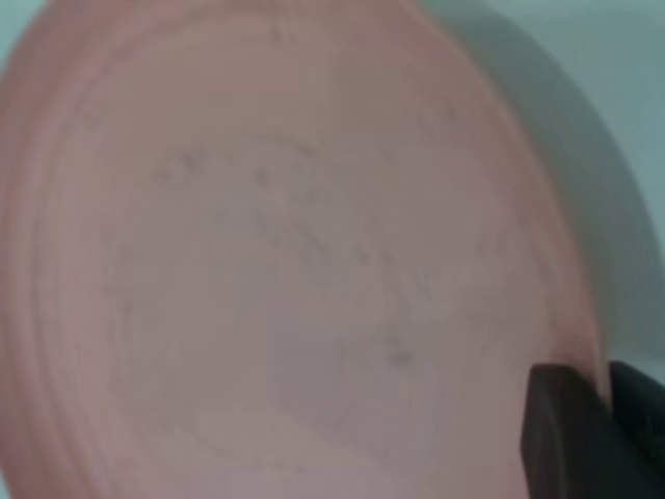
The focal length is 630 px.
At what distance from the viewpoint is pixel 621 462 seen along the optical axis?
9.1cm

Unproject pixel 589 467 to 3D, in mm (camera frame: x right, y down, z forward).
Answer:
(37, 30, 89)

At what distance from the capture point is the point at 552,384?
4.48 inches

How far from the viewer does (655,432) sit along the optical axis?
10.6 cm

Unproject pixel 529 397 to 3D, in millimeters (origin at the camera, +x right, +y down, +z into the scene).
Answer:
(38, 27, 120)

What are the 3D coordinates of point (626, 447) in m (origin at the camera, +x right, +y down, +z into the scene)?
(0.045, 0.029, 0.095)

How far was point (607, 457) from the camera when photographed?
9.2 cm

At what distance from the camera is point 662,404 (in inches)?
4.20

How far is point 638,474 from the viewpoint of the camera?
3.49 inches

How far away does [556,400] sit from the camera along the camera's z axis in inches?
4.24

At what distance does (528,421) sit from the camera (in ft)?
0.393

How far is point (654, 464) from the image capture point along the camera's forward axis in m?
0.106
